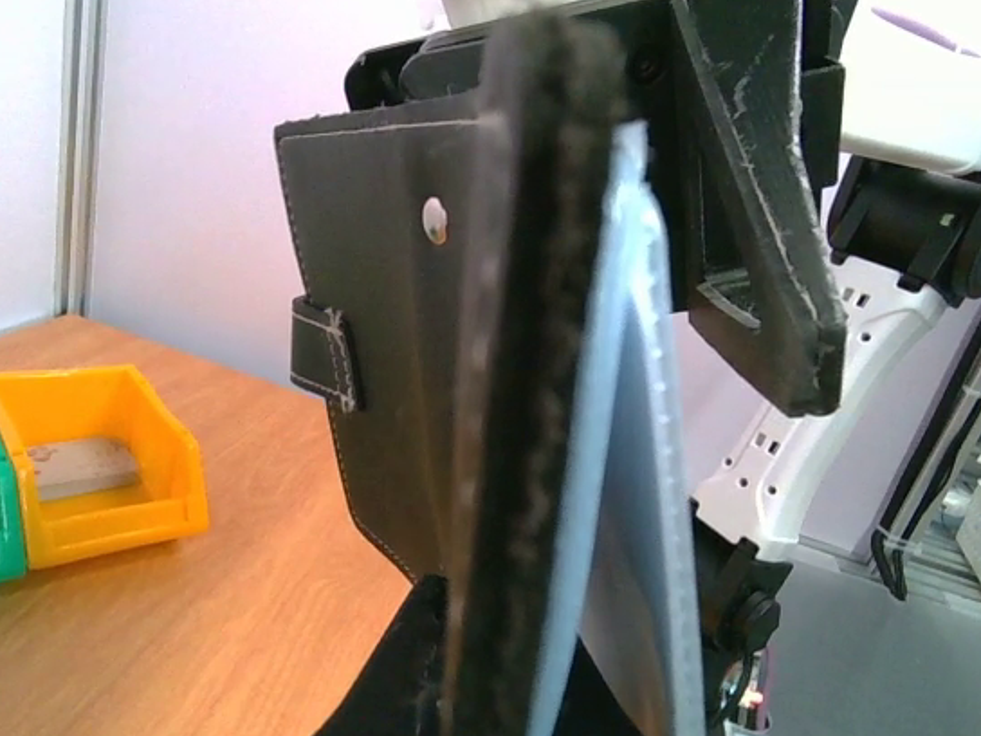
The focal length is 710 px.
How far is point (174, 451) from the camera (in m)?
0.55
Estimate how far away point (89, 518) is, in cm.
47.8
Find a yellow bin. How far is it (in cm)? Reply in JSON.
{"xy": [103, 401], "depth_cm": 60.6}
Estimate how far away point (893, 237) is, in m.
0.41
